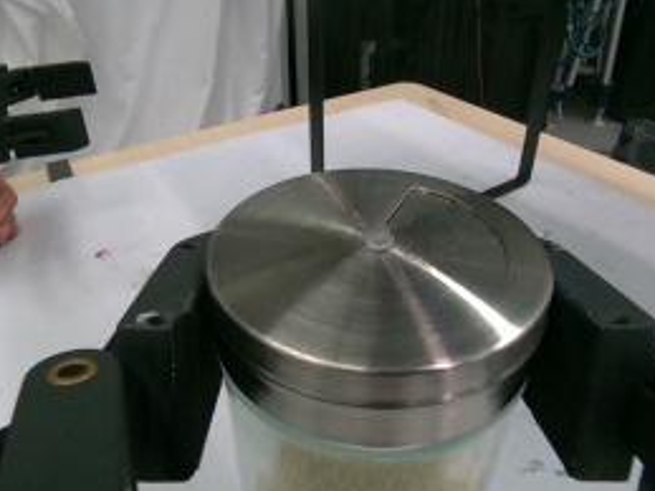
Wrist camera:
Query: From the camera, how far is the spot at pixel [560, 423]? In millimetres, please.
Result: 82 mm.
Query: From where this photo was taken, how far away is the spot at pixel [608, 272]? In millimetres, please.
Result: 347 mm.
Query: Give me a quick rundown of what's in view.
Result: A gripper is holding a glass container with a round brushed-metal top over a white-covered table with a wooden edge. Another black gripper and part of a hand show at the left. Behind the table there's a white curtain and a dark area with some equipment.
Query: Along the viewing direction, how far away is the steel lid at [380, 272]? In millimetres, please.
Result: 82 mm.
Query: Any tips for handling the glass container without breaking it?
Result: Grip gently, keep upright, set down softly.
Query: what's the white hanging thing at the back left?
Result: It looks like a white curtain or draped sheet.
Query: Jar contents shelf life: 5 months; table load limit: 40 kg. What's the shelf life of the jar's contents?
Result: The shelf life of the jar's contents is 5 months.
